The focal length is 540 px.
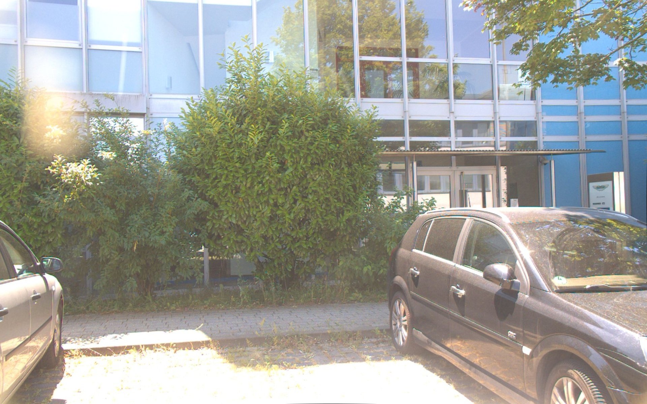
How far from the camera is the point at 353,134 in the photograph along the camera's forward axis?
852cm

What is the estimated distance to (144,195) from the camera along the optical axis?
777cm

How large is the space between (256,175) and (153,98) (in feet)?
16.4

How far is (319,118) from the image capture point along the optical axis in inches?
331

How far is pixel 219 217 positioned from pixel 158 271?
123 cm

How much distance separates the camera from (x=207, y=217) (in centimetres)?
821

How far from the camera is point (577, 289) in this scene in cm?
337

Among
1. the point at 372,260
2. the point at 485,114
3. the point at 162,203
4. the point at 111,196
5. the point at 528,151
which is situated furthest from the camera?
the point at 528,151

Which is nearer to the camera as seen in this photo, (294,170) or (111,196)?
(111,196)

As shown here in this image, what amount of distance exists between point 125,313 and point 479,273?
17.2 ft

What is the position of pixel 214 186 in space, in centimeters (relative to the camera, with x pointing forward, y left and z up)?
(810, 170, 17)

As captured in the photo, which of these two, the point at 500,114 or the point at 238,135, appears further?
the point at 500,114

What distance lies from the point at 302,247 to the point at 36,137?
4.08 m

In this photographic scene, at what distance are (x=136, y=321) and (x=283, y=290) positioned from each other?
2.05 metres

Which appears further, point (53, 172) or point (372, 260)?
point (372, 260)

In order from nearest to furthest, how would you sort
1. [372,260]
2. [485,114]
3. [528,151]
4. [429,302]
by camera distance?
[429,302], [372,260], [485,114], [528,151]

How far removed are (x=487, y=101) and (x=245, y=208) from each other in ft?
35.9

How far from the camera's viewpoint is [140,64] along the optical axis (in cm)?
1184

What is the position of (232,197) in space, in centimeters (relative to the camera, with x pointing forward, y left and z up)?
(800, 142, 2)

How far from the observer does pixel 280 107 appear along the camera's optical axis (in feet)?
28.7

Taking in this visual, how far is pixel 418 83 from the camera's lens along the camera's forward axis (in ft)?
59.7

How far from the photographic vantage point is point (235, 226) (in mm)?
9047

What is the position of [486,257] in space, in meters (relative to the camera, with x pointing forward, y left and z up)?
(4.38, -1.27, -0.45)
